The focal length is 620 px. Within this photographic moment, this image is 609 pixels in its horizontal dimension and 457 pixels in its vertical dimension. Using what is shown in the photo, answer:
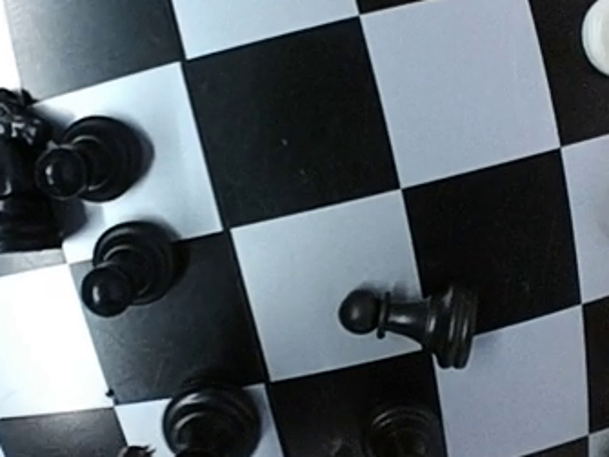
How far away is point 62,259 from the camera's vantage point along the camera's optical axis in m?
0.115

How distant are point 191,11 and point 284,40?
17 mm

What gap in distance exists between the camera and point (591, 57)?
0.104 meters

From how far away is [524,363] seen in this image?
0.119 metres

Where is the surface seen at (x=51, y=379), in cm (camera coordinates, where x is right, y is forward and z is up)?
(-5.2, 12.1, -3.3)

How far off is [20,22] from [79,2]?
1.3cm

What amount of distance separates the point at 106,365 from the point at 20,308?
0.069 feet

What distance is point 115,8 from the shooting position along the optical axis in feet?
0.342

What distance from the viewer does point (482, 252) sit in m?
0.114

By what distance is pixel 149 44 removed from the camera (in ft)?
0.347

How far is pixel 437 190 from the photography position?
112 mm

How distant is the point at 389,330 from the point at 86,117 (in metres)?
0.066

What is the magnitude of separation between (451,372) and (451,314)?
22 mm

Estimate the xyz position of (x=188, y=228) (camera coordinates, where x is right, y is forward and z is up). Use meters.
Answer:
(-0.021, 0.113, 0.000)

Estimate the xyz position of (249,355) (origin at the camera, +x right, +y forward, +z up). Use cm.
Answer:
(-1.0, 11.9, -2.5)

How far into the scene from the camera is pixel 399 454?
0.366 ft

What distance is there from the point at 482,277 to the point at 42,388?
0.301 feet

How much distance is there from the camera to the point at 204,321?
4.62 inches
